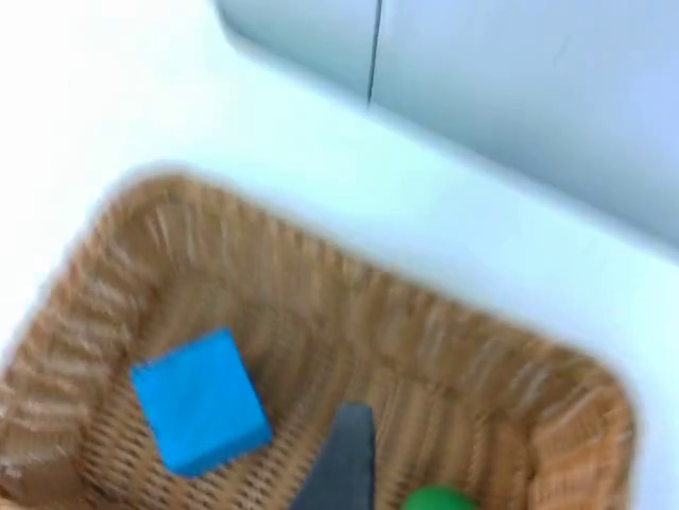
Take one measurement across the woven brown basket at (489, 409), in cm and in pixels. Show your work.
Actual size: about 25.0 cm
Opposite edges: (21, 342), (550, 342)
Size in pixels = 550 - 21 = 529 px
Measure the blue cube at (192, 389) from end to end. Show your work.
Actual size: about 5.9 cm
Opposite edges: (176, 350), (223, 461)
Size in pixels = sqrt((223 - 176)^2 + (461 - 350)^2) = 121 px
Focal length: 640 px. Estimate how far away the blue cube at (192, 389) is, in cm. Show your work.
Depth = focal length * actual size / size in pixels = 640 * 5.9 / 121 = 31.2 cm
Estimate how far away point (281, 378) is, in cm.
35.6
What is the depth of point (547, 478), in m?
0.335
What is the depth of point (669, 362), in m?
0.378
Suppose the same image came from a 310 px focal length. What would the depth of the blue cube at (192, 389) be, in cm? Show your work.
Depth = focal length * actual size / size in pixels = 310 * 5.9 / 121 = 15.1 cm
